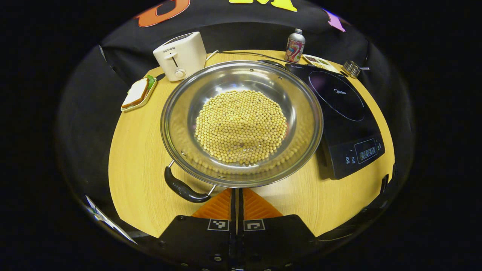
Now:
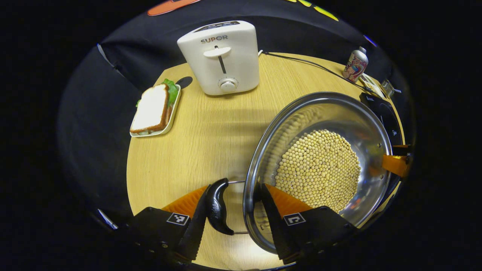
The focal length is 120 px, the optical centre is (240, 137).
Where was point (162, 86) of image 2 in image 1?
[145, 79]
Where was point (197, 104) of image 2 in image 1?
[164, 87]
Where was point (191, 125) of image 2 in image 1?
[158, 99]
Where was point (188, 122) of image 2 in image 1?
[157, 98]
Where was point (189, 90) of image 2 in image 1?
[162, 80]
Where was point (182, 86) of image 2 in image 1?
[158, 79]
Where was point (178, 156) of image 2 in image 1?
[147, 116]
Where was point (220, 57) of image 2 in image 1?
[173, 58]
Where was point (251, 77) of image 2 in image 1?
[193, 67]
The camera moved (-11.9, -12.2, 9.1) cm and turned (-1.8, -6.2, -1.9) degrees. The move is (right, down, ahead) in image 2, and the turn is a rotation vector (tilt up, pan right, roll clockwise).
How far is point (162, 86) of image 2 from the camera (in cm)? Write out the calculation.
Same point in image 1: (145, 79)
Lens distortion: too large to triangulate
Depth ≈ 21.9 cm
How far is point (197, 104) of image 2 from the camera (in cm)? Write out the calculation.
Same point in image 1: (164, 87)
Lens distortion: too large to triangulate
Depth ≈ 23.4 cm
